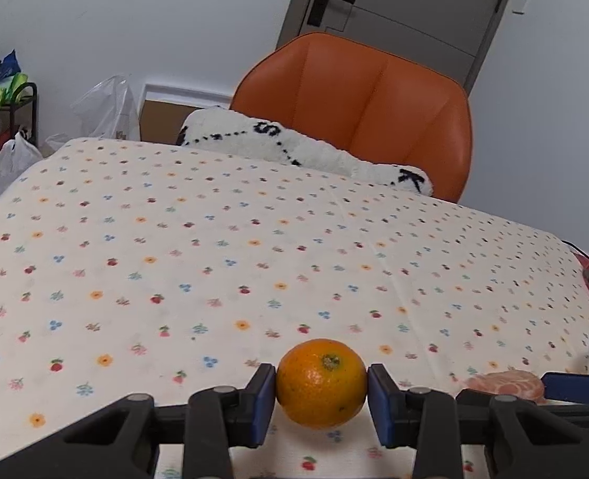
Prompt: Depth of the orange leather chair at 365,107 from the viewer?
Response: 0.768 m

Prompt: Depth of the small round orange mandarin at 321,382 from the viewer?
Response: 0.136 m

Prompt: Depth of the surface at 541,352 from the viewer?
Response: 0.270 m

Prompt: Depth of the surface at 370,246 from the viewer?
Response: 0.338 m

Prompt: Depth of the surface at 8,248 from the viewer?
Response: 0.214 m

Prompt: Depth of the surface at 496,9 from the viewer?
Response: 1.389 m

